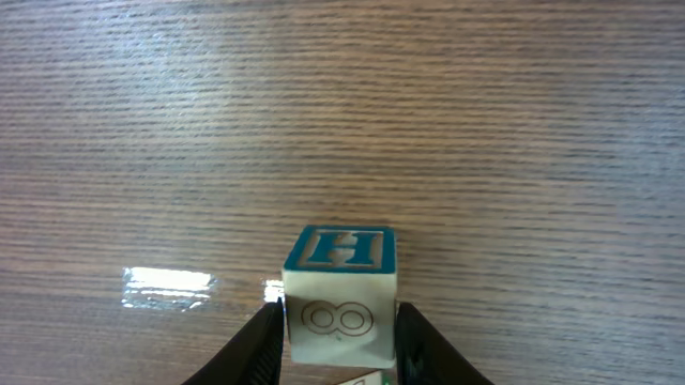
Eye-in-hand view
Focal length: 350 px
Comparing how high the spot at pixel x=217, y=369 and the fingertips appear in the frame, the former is lower.
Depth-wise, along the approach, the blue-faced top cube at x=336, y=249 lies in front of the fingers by 0.5 inches.
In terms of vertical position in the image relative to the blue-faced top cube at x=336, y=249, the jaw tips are further down.
